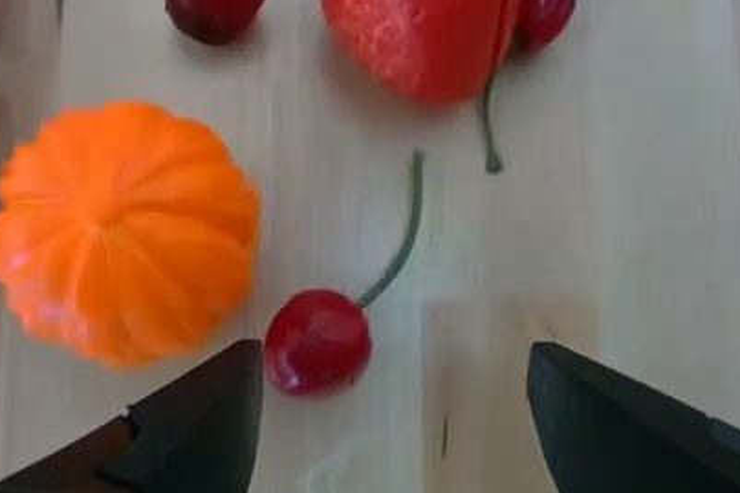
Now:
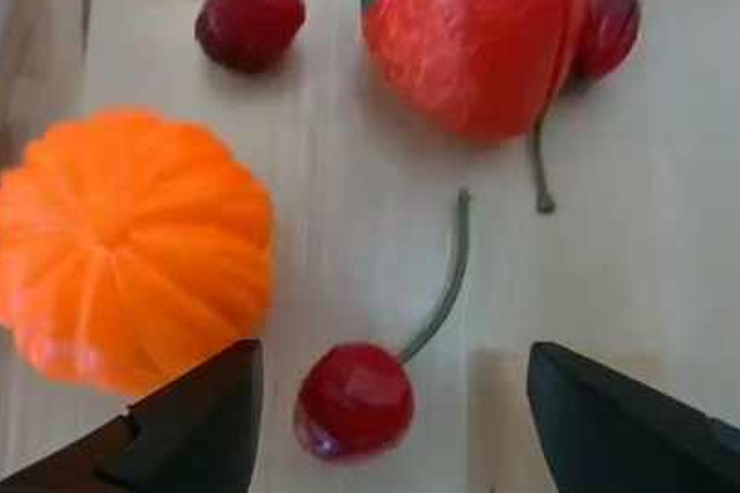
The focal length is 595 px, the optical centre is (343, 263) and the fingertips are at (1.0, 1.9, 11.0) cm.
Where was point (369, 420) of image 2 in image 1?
[329, 358]
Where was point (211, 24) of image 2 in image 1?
out of view
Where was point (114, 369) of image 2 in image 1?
[101, 338]
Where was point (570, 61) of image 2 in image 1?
[512, 30]
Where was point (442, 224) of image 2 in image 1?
[398, 182]
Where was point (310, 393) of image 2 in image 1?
[276, 337]
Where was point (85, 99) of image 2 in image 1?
[62, 72]
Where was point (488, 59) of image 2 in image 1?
[435, 29]
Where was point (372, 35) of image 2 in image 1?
[330, 7]
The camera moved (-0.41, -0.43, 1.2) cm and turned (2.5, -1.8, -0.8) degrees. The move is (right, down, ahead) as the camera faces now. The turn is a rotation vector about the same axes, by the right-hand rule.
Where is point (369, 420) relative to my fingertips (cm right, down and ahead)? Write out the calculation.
Same point in image 1: (329, 358)
Lens distortion: small
Corrected for the turn = (329, 358) rotated by (-2.5, 1.8, 0.8) degrees = (346, 385)
Parallax in y = 385 - 420 = -35 px
Pixels from centre = 385 - 263 = 122 px
Depth = (focal length × move down - pixels from centre × move ahead) / parallax = (595 × (-0.43) - 122 × 1.2) / (-35) = (-255.85 - 146.4) / (-35) = -402.25 / (-35) = 11.5 cm
Right of the camera = (x - centre x) × depth / focal length = (369 - 343) × 11.5 / 595 = 0.5 cm
Down from the camera = (y - centre y) × depth / focal length = (420 - 263) × 11.5 / 595 = 3.0 cm
Offset = (right, down, depth) - fingertips = (0.5, 3.0, 11.5) - (1.0, 1.9, 11.0) = (-0.5, 1.1, 0.5) cm
Would closing now pinch that exact spot? maybe
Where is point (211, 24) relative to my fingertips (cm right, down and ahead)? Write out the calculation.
Same point in image 1: out of view, so can't triangulate
Depth ≈ 12.8 cm
Right of the camera = (x - centre x) × depth / focal length = (211 - 343) × 12.8 / 595 = -2.8 cm
Down from the camera = (y - centre y) × depth / focal length = (24 - 263) × 12.8 / 595 = -5.1 cm
Offset = (right, down, depth) - fingertips = (-2.8, -5.1, 12.8) - (1.0, 1.9, 11.0) = (-3.8, -7.0, 1.8) cm
Would closing now pinch that exact spot? no
